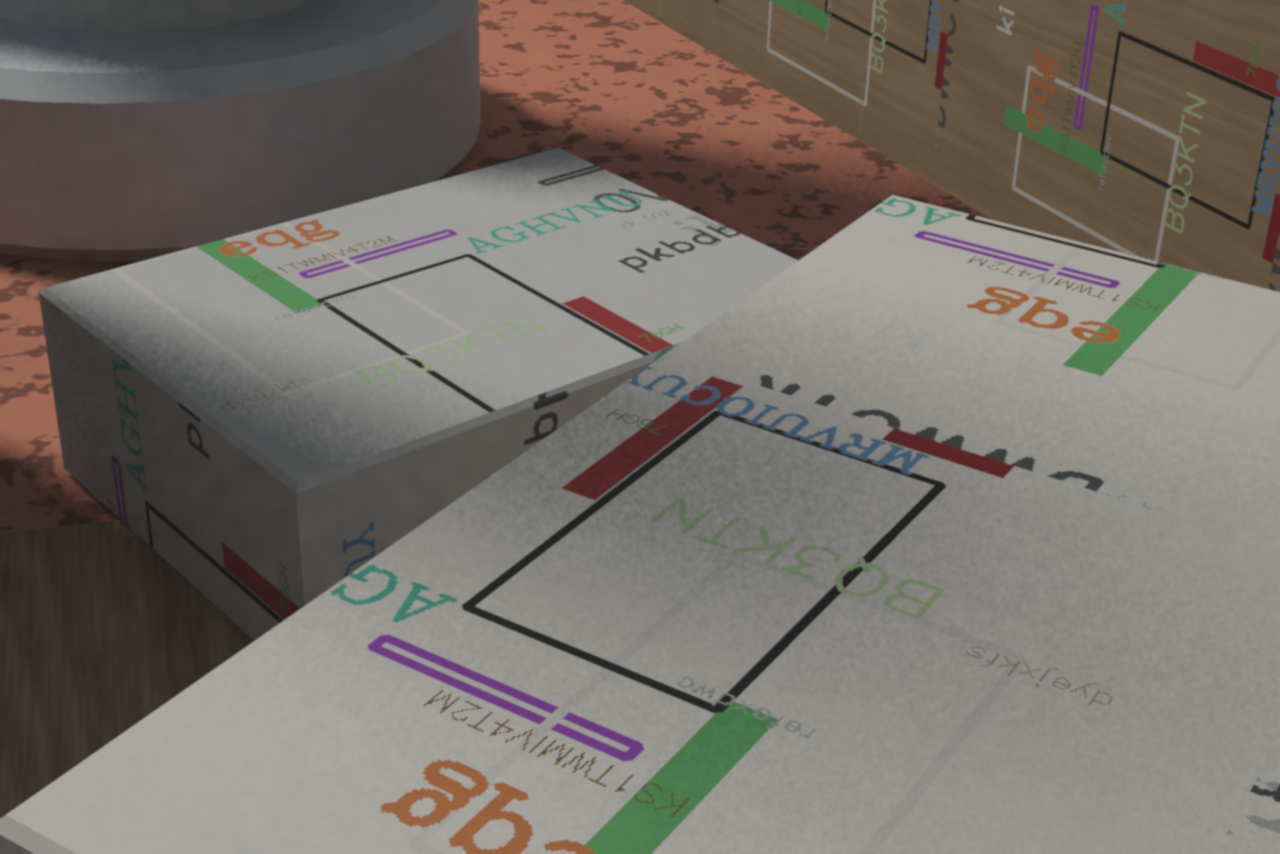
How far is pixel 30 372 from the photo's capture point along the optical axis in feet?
0.977

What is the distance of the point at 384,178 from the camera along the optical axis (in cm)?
34.8

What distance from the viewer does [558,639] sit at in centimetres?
12.7

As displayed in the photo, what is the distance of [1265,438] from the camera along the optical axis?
15.4cm

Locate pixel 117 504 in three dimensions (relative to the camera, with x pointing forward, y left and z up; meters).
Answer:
(0.258, 0.072, -0.011)

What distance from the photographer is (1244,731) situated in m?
0.120

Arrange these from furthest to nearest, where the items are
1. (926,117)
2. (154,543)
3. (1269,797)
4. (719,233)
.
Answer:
(926,117) > (719,233) > (154,543) > (1269,797)

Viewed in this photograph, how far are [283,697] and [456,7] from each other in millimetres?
261

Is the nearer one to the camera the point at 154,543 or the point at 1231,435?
the point at 1231,435

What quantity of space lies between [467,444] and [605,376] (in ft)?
0.072

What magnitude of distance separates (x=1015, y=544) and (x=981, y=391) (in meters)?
0.024

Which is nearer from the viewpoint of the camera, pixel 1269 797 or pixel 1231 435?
pixel 1269 797

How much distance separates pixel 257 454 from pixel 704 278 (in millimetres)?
74

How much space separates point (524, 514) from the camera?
14.1cm

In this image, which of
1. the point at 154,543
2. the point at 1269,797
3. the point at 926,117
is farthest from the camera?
the point at 926,117

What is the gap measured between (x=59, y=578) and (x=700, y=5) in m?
0.683

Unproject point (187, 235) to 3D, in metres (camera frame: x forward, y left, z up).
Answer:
(0.331, 0.080, 0.034)

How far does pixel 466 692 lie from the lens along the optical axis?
0.399 ft

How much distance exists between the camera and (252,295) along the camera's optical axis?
256 mm

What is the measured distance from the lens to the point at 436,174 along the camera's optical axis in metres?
0.362

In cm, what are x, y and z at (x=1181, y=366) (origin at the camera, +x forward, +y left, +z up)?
(16.5, -4.8, 0.5)
